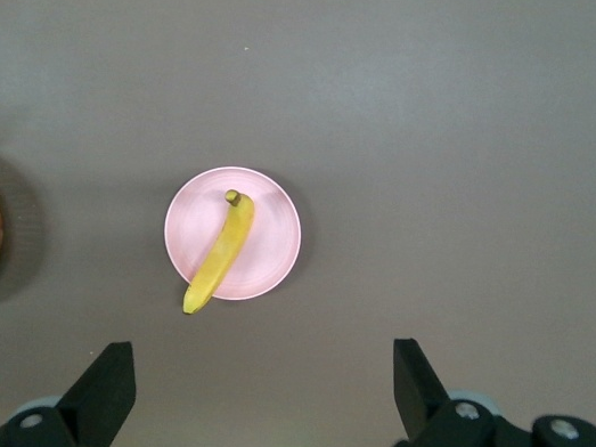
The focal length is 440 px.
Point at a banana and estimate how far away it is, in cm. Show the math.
Position in the image: (213, 270)
Opposite edges: (197, 310), (245, 194)
Apparent span = √((245 - 197)² + (310 - 194)²) = 126 px
True span ≈ 18.3 cm
Depth = focal length · true span / apparent span = 440 · 18.3 / 126 = 63.9 cm
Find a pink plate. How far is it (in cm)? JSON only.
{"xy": [197, 209], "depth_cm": 65.1}
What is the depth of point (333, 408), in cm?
69.8
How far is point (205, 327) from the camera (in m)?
0.683
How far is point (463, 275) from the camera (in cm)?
66.5
